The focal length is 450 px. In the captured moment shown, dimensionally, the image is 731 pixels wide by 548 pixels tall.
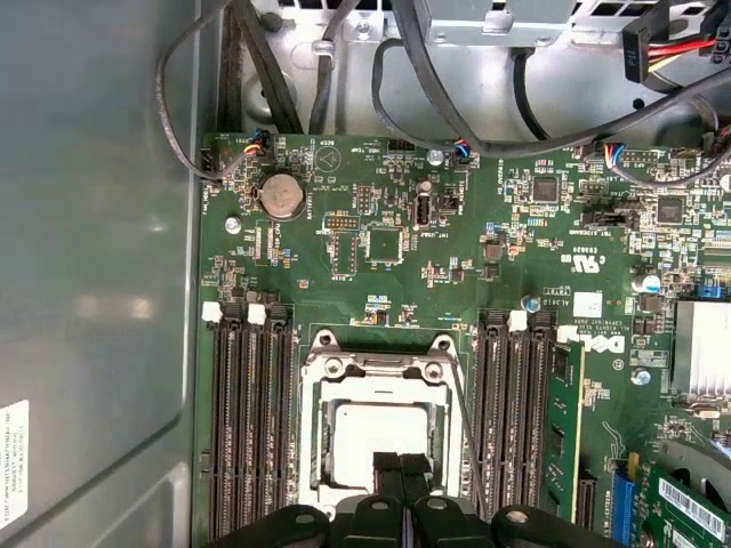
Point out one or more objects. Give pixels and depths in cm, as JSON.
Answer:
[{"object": "cpu cover", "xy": [383, 371], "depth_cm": 20.9}]

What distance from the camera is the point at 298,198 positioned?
208mm

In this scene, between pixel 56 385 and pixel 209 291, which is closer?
pixel 56 385

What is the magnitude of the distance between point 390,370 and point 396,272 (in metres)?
0.05

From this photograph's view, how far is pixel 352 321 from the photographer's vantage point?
8.43 inches

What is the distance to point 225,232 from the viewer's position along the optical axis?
21.6 centimetres

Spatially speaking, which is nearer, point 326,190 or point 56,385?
point 56,385

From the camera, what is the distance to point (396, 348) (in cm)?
21.4

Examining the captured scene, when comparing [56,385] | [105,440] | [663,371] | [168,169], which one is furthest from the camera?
[663,371]

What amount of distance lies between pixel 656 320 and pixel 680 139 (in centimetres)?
9.1

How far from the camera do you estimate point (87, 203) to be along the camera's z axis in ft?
0.45

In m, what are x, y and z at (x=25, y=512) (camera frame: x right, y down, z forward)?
(-0.089, 0.061, 0.118)

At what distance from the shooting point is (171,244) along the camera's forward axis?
0.19 m

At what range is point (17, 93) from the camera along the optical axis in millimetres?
109

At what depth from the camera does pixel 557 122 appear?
0.22 m

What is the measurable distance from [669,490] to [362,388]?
12.9cm

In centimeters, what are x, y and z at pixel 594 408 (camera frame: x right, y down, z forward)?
(10.8, 6.0, 21.1)
